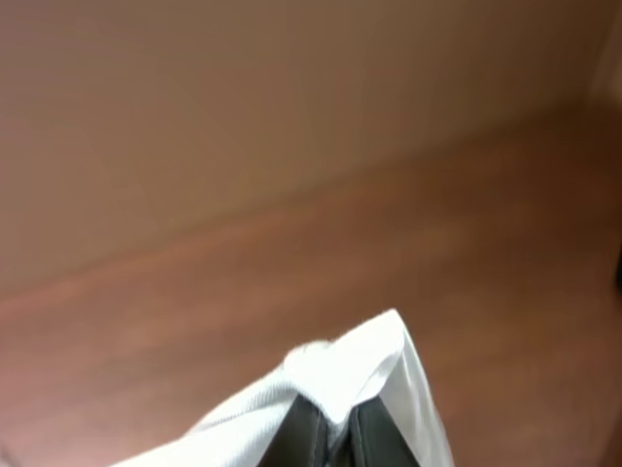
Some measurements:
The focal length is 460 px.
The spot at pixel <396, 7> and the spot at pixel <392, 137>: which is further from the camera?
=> The spot at pixel <392, 137> sits farther back.
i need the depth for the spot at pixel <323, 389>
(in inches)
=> 3.3 inches from the camera.
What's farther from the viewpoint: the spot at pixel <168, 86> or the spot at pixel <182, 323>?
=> The spot at pixel <182, 323> lies farther out.
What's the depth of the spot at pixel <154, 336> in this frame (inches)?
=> It's about 25.3 inches away.
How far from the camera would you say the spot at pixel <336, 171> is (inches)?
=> 28.2 inches, roughly.
